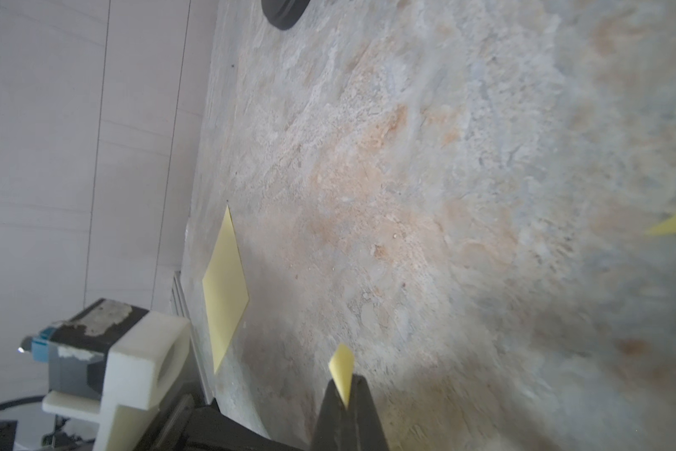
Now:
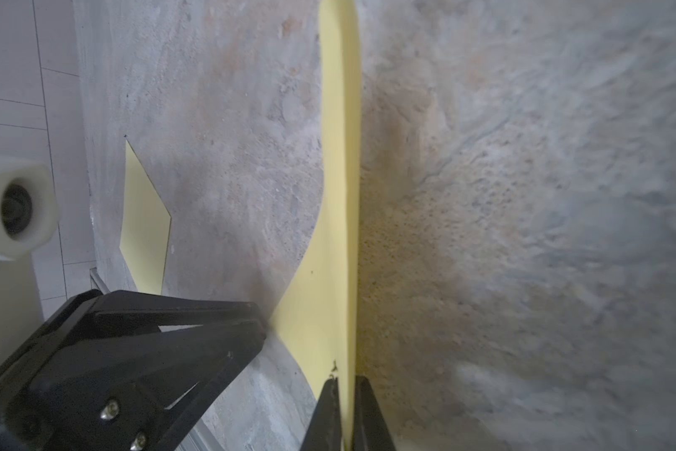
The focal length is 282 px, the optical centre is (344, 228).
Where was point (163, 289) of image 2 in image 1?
[229, 350]
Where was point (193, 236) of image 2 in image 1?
[264, 333]
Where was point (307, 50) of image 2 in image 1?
[392, 286]
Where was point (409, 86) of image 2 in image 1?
[475, 405]
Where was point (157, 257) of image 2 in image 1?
[230, 319]
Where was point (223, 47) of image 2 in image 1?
[322, 215]
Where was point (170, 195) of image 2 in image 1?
[253, 282]
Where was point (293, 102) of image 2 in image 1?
[371, 315]
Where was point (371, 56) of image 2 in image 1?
[447, 346]
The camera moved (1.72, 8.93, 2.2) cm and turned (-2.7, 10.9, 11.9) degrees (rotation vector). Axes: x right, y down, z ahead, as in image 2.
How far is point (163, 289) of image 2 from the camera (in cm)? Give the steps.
In image 1: (229, 350)
Lens distortion: small, but non-square pixels can throw off triangulation
Estimated depth ≈ 28.3 cm
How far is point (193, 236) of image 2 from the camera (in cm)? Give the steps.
In image 1: (264, 333)
Lens distortion: small, but non-square pixels can throw off triangulation
Estimated depth ≈ 22.1 cm
